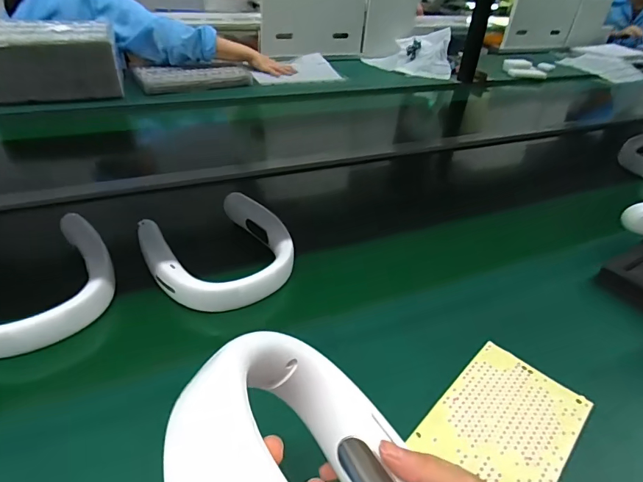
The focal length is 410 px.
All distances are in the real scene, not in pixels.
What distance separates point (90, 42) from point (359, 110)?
1100 millimetres

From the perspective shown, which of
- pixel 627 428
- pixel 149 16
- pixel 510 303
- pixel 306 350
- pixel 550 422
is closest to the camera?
pixel 306 350

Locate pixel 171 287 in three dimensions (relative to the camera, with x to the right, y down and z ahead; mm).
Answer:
(-186, 58, 508)

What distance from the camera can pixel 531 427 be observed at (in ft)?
1.325

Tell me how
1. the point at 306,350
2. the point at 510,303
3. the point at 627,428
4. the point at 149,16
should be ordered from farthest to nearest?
1. the point at 149,16
2. the point at 510,303
3. the point at 627,428
4. the point at 306,350

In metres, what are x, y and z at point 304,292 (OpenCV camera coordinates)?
(-0.023, 0.071, 0.572)

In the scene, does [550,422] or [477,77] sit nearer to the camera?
[550,422]

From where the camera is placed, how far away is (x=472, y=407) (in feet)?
1.367

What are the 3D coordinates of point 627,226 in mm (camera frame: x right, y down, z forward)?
(482, -23, 647)

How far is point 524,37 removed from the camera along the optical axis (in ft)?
6.326

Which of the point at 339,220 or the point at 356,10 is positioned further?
the point at 339,220

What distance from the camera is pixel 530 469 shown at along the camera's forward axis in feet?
1.220

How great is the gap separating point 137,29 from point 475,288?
123.4 centimetres

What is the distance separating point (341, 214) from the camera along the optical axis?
2.052 metres

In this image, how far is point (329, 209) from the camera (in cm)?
205.2

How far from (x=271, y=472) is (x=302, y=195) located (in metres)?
1.916

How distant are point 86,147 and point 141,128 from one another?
164 mm

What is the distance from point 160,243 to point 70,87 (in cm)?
80.4

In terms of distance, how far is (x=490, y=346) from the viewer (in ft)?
1.571

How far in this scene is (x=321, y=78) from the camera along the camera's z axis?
137.5cm

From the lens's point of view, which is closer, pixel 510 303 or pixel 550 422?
pixel 550 422

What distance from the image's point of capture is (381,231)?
2.025 meters

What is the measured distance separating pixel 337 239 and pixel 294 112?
2.087 feet
